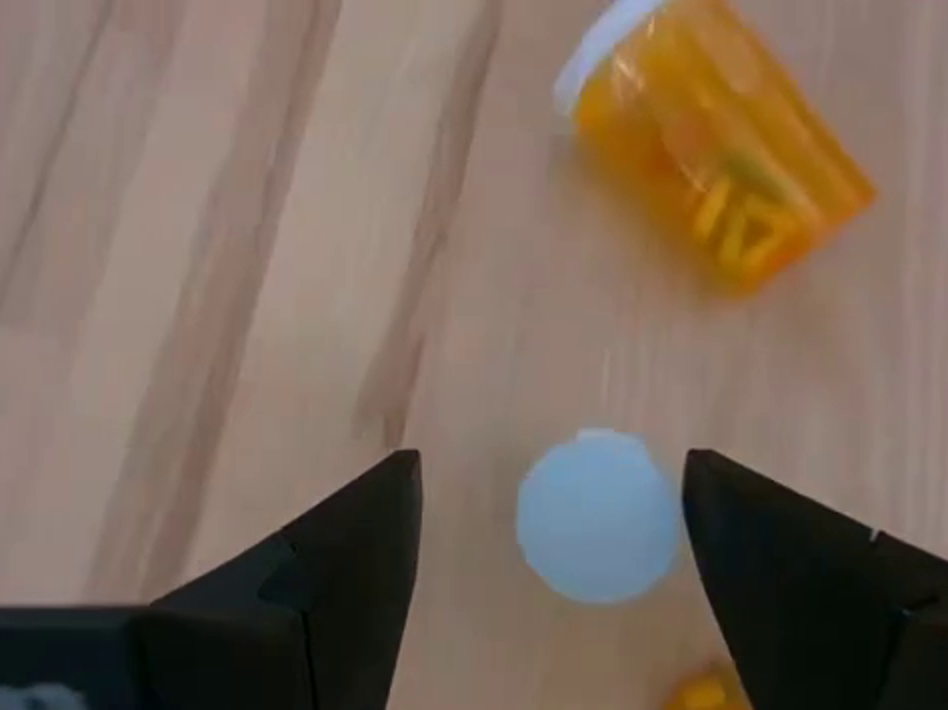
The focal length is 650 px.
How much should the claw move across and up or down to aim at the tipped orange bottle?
right: 41 mm, up: 54 mm
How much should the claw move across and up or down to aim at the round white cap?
right: 7 mm, down: 3 mm
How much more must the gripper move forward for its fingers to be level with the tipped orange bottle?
54 mm
